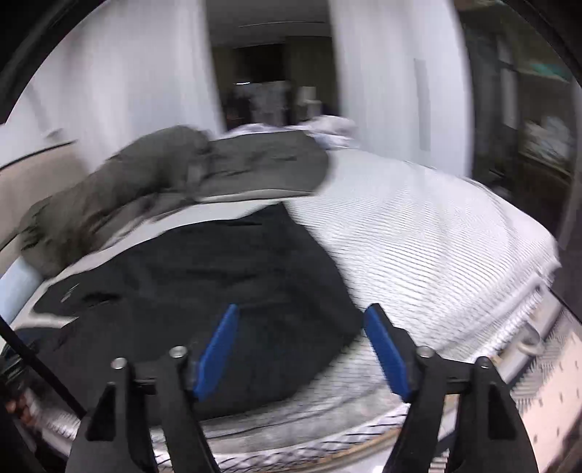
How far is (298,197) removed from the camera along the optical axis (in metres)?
0.579

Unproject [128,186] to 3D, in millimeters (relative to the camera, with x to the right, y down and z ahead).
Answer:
(-708, -253, 709)

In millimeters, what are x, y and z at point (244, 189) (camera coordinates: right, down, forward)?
(-167, -179, 660)

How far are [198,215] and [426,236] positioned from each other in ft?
1.945

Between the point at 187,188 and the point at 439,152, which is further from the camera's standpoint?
the point at 439,152

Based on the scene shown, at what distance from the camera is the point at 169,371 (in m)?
0.060

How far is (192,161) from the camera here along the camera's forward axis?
2.467 ft

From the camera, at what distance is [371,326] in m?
0.103

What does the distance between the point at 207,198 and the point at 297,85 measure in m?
3.420

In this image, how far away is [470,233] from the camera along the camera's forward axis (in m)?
0.297

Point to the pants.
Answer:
(203, 287)

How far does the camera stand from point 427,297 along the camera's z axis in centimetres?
23.6

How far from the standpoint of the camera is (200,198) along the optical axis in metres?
0.722

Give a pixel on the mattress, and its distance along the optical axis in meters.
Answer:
(436, 247), 0.293 meters

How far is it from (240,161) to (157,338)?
0.776m

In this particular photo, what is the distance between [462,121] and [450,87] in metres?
0.273

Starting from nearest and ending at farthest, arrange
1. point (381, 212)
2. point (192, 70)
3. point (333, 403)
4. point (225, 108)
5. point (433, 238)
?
1. point (333, 403)
2. point (433, 238)
3. point (381, 212)
4. point (192, 70)
5. point (225, 108)

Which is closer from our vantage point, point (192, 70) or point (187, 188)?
point (187, 188)

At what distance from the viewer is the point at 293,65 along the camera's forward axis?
9.201 feet
